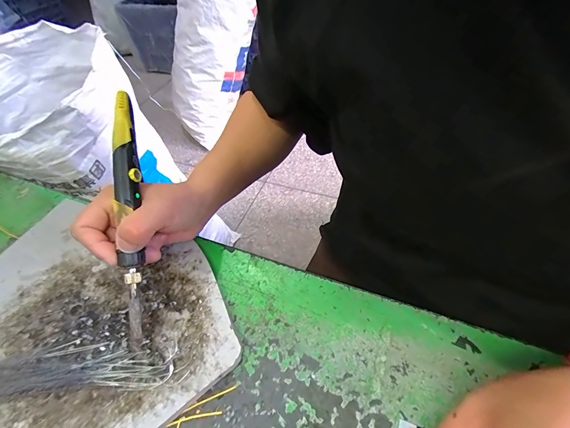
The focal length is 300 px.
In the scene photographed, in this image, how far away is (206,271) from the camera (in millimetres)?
279

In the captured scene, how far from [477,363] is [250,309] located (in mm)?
180

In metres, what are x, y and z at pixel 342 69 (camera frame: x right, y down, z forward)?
(0.038, -0.096, 0.196)

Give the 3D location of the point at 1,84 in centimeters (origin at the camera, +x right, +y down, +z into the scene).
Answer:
(-59.7, -27.3, 62.4)

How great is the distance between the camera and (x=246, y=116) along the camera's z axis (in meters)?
0.353

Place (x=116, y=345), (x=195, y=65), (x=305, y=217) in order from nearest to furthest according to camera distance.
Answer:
(x=116, y=345), (x=305, y=217), (x=195, y=65)

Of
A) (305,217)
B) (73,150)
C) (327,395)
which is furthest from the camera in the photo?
(305,217)

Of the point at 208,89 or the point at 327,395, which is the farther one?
the point at 208,89

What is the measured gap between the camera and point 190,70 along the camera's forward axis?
1396mm

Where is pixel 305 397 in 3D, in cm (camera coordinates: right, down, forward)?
(1.5, 13.4, 21.7)

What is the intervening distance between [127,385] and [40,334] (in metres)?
0.100

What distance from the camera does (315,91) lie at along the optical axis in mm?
222

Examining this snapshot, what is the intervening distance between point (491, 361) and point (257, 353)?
176mm

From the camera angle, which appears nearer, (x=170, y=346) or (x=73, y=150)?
(x=170, y=346)

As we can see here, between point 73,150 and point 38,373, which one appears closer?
point 38,373

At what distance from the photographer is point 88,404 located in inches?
8.49

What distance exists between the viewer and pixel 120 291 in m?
0.272

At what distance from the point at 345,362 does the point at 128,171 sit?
0.742ft

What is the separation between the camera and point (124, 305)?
0.263 m

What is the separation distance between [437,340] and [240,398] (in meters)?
0.158

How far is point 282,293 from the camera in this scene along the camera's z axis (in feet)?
0.882

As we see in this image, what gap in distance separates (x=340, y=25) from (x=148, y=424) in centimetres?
29.6

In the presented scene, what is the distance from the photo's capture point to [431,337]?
0.765 ft
